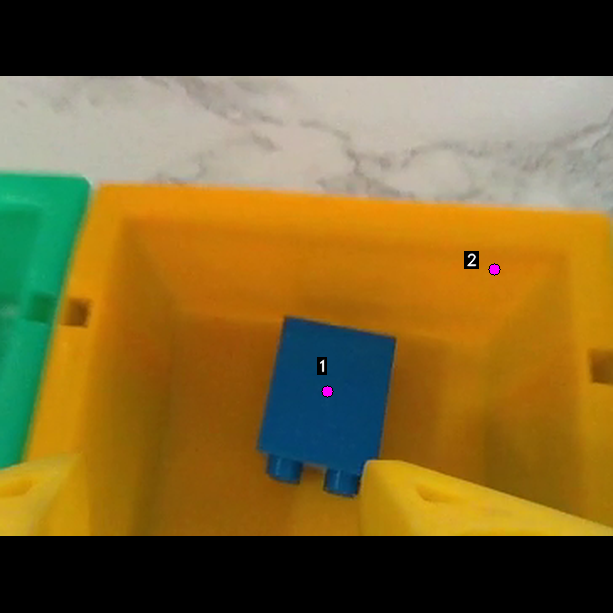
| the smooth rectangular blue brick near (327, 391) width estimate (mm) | 31 |
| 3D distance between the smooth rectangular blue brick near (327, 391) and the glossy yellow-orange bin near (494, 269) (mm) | 55 |
